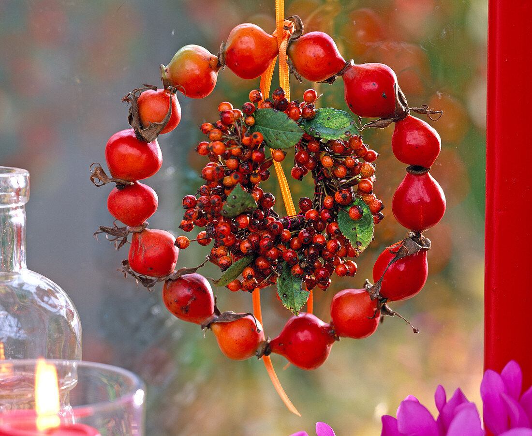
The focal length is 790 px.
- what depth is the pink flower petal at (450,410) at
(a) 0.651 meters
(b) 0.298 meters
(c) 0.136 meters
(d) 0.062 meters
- b
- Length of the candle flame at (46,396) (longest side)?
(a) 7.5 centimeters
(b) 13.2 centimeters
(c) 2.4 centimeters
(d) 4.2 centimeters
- c
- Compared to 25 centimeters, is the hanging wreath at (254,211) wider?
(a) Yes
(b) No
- b
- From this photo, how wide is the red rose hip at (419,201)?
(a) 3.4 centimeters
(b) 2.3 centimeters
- b
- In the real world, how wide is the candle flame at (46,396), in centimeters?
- 0.8 centimeters
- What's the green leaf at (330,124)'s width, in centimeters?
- 1.3 centimeters
